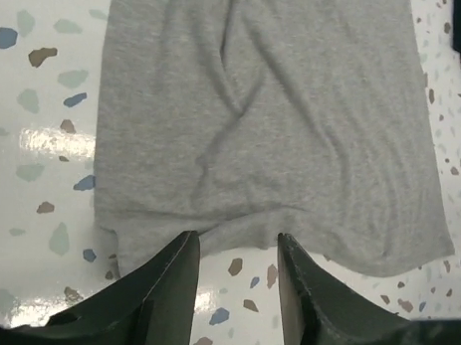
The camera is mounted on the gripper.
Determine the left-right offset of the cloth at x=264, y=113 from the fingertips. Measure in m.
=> 0.015 m right
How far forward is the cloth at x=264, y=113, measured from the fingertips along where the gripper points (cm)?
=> 19.7 cm
